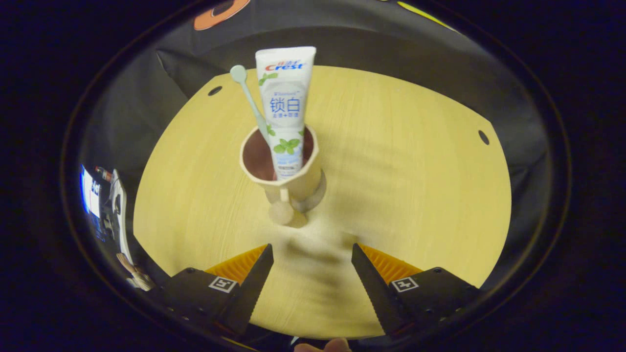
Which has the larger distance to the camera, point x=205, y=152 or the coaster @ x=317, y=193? Point x=205, y=152 is further.
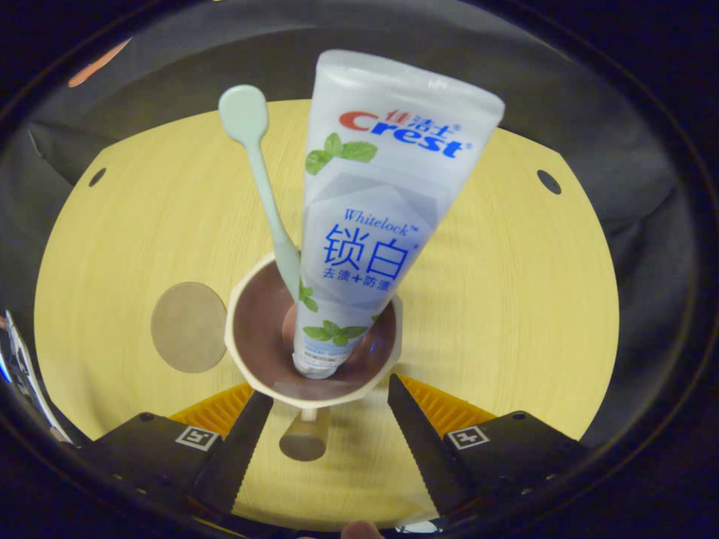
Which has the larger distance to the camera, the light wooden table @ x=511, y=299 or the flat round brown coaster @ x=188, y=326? The light wooden table is further.
